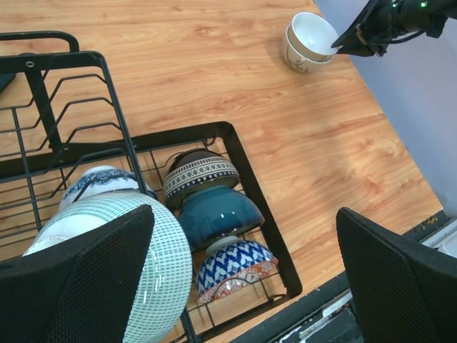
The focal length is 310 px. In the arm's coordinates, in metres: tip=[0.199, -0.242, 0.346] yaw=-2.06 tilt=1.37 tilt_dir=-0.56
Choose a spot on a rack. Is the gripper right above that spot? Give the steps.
Rack: pixel (51, 131)
Spot straight below the gripper: (160, 290)
Gap right in the picture ≈ -0.154 m
Gap up in the picture ≈ 0.138 m
Picture right, in the arm's axes = (cos(yaw), sin(yaw)) = (cos(-2.06), sin(-2.06)) = (-0.470, -0.883)
Picture up, in the arm's axes = (-sin(yaw), cos(yaw)) = (0.883, -0.470)
Move = gap right × picture right + gap up × picture up = -0.154 × (-0.470, -0.883) + 0.138 × (0.883, -0.470) = (0.194, 0.071) m
Target = tip + move = (0.199, -0.242) + (0.194, 0.071) = (0.393, -0.171) m
Distance to move = √(0.194² + 0.071²) = 0.207 m
Lined up (within 0.02 m)? 0.207 ≥ 0.02, so no
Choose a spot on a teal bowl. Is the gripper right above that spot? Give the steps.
Teal bowl: pixel (221, 214)
Spot straight below the gripper: (160, 290)
Gap right in the picture ≈ 0.045 m
Gap up in the picture ≈ 0.076 m
Picture right, in the arm's axes = (cos(yaw), sin(yaw)) = (cos(-2.06), sin(-2.06)) = (-0.470, -0.883)
Picture up, in the arm's axes = (-sin(yaw), cos(yaw)) = (0.883, -0.470)
Move = gap right × picture right + gap up × picture up = 0.045 × (-0.470, -0.883) + 0.076 × (0.883, -0.470) = (0.046, -0.075) m
Target = tip + move = (0.199, -0.242) + (0.046, -0.075) = (0.245, -0.317) m
Distance to move = √(0.046² + (-0.075)²) = 0.088 m
Lined up (within 0.02 m)? 0.088 ≥ 0.02, so no
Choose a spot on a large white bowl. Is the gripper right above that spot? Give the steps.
Large white bowl: pixel (164, 285)
Spot straight below the gripper: (160, 290)
Gap right in the picture ≈ -0.025 m
Gap up in the picture ≈ -0.027 m
Picture right, in the arm's axes = (cos(yaw), sin(yaw)) = (cos(-2.06), sin(-2.06)) = (-0.470, -0.883)
Picture up, in the arm's axes = (-sin(yaw), cos(yaw)) = (0.883, -0.470)
Move = gap right × picture right + gap up × picture up = -0.025 × (-0.470, -0.883) + (-0.027) × (0.883, -0.470) = (-0.012, 0.035) m
Target = tip + move = (0.199, -0.242) + (-0.012, 0.035) = (0.187, -0.207) m
Distance to move = √((-0.012)² + 0.035²) = 0.037 m
Lined up (within 0.02 m)? 0.037 ≥ 0.02, so no
